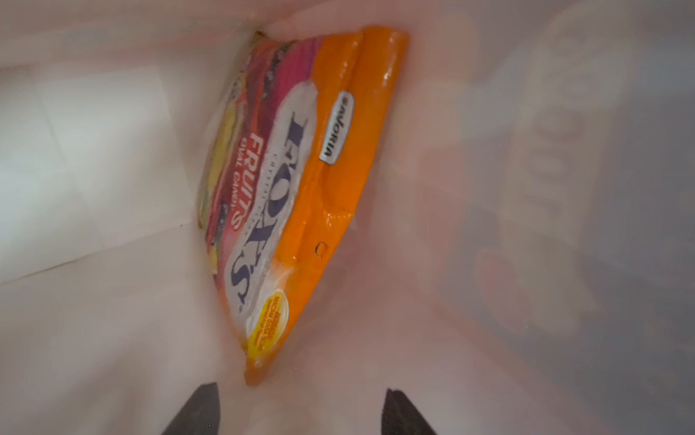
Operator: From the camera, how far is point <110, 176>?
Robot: 21.8 centimetres
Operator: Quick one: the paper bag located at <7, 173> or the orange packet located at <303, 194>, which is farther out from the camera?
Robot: The paper bag
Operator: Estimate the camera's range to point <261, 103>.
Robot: 16.7 centimetres
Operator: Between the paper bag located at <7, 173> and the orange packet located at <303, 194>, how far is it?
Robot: 19.5 centimetres
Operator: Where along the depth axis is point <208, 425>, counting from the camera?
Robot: 7.8 centimetres
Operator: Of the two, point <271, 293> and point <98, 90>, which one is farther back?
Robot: Point <98, 90>
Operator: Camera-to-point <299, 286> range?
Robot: 14.8 centimetres
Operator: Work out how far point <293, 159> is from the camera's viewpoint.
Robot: 14.6 centimetres
